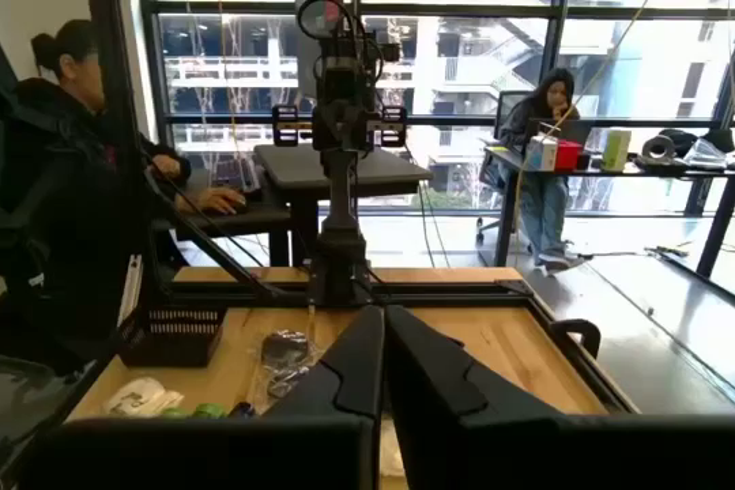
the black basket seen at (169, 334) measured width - 15.5 cm
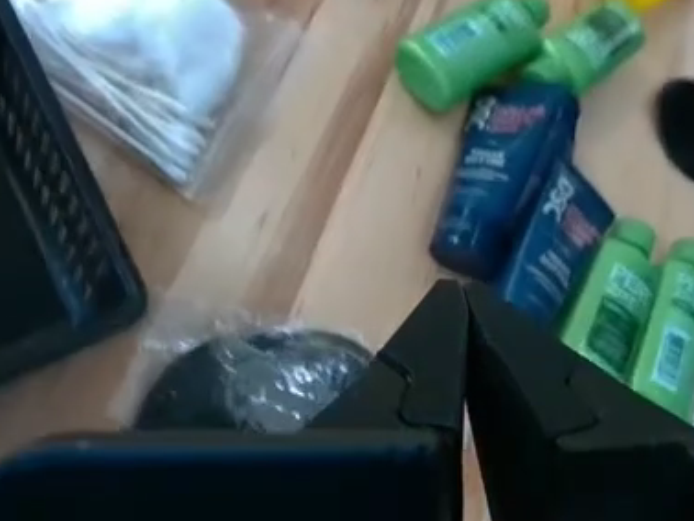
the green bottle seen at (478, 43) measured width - 3.7 cm
